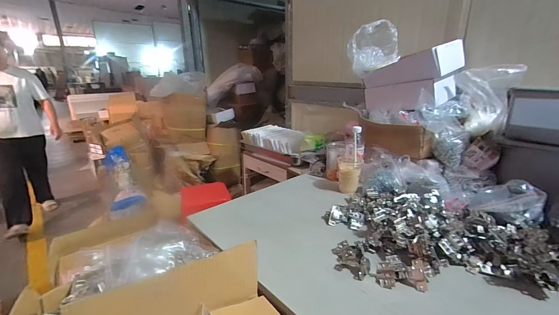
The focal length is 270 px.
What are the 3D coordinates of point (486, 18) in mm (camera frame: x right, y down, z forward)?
(704, -475, 916)

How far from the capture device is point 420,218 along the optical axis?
0.656 metres

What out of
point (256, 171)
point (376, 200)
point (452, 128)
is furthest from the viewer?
point (256, 171)

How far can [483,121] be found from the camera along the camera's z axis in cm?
93.8

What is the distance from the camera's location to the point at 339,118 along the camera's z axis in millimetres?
1527

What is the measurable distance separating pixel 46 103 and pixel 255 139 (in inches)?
69.67

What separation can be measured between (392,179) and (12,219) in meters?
2.699

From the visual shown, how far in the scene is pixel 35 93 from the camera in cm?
209.0

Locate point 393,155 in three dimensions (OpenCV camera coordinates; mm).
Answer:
(428, -8, 1006)

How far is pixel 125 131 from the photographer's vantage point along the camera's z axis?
2.216 metres

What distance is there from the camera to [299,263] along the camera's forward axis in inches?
25.25

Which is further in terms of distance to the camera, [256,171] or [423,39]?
[256,171]

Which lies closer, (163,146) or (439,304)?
(439,304)

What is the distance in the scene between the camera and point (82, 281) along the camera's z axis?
555mm

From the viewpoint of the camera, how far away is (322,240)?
2.313ft

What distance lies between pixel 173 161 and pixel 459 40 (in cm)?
200.3

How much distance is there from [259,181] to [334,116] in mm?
733

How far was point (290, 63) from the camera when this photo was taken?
170.3cm

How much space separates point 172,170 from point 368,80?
1.670 metres

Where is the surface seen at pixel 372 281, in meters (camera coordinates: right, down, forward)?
(0.199, 0.264, 0.571)

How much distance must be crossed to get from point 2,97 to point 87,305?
2410mm

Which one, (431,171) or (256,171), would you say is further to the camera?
(256,171)

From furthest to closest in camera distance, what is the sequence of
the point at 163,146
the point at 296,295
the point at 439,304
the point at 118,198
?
1. the point at 163,146
2. the point at 118,198
3. the point at 296,295
4. the point at 439,304
